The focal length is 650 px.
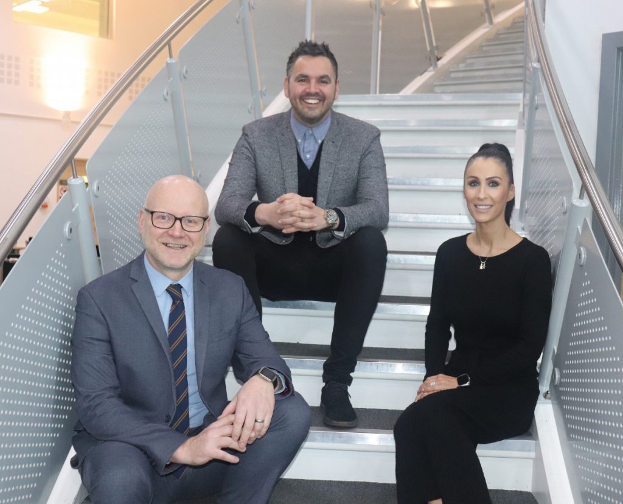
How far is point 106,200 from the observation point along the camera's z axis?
7.14 feet

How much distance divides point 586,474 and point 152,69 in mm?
7836

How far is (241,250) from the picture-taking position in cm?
225

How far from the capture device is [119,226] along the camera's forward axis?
2299 mm

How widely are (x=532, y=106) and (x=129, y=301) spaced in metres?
2.06

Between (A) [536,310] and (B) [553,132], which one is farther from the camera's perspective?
(B) [553,132]

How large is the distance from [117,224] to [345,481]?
1159 millimetres

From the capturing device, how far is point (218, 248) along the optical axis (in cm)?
226

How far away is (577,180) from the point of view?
79.1 inches

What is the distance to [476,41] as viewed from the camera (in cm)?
686

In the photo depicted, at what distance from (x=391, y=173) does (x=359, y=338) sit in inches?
64.9

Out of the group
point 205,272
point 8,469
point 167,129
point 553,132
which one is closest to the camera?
point 8,469

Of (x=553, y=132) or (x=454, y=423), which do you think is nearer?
(x=454, y=423)

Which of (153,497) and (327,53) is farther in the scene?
(327,53)

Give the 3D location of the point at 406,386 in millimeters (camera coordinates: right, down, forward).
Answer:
(328, 468, 2260)

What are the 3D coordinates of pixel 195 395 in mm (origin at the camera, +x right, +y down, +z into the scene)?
(-323, 400, 1816)

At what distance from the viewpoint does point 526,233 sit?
2.78 m

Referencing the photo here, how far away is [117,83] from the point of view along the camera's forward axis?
2.34 metres

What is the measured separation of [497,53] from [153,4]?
4.62 metres

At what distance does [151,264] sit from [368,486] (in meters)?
0.96

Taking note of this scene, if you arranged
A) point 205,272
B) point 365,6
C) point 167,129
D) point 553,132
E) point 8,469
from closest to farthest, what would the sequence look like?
point 8,469
point 205,272
point 553,132
point 167,129
point 365,6

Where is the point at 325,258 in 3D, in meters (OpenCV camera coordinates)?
(0.05, 0.02, 2.34)

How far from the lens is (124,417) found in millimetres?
1618
